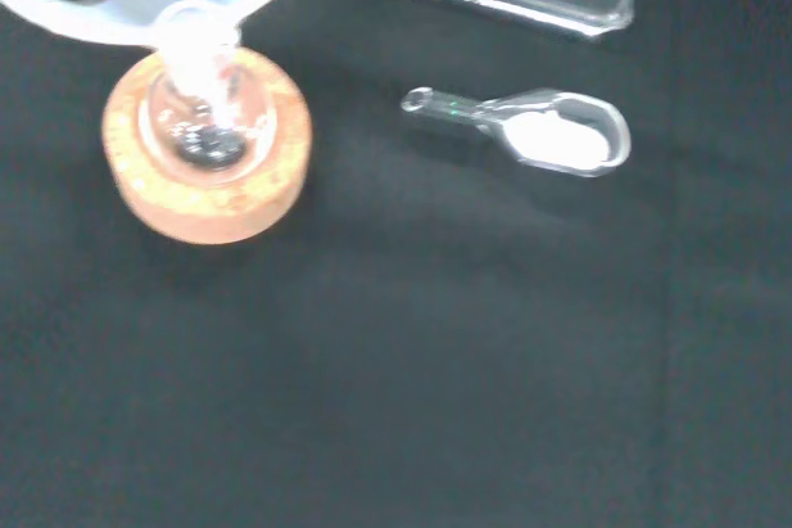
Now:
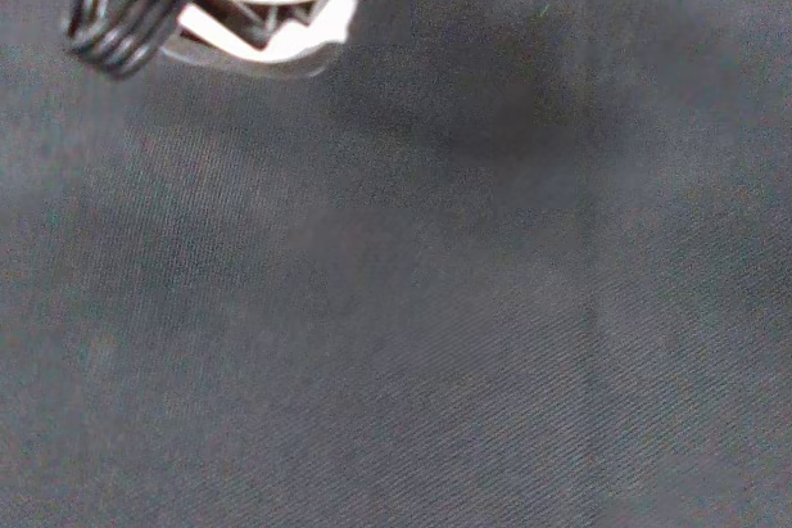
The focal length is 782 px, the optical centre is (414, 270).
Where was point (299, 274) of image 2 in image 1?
[560, 250]
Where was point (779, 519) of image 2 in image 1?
[735, 360]
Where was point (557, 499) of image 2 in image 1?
[656, 345]
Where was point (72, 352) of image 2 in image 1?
[480, 273]
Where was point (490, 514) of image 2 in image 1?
[632, 348]
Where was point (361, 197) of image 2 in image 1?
[582, 219]
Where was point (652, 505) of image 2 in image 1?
[689, 350]
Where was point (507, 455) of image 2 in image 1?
[638, 327]
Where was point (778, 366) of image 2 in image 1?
[740, 304]
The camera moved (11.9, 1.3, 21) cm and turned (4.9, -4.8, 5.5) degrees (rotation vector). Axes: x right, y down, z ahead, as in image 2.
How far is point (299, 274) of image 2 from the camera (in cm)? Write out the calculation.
In image 1: (560, 250)
Lens distortion: small
With the camera's turn undone = (560, 250) rotated by (-4.9, 4.8, -5.5) degrees = (630, 300)
Shift in x = 630 - 299 = 331 px
Pixels from centre = 630 - 414 = 216 px
Depth = (focal length · move right - pixels from centre · move ahead) / shift = (782 · 11.9 - 216 · 21) / 331 = (9305.8 - 4536) / 331 = 4769.8 / 331 = 14.4 cm
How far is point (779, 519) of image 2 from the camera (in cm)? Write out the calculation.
In image 1: (735, 360)
Lens distortion: small
With the camera's turn undone = (735, 360) rotated by (-4.9, 4.8, -5.5) degrees = (830, 397)
Shift in y = 397 - 519 = -122 px
Pixels from centre = 397 - 270 = 127 px
Depth = (focal length · move down - pixels from centre · move ahead) / shift = (782 · 1.3 - 127 · 21) / (-122) = (1016.6 - 2667) / (-122) = -1650.4 / (-122) = 13.5 cm
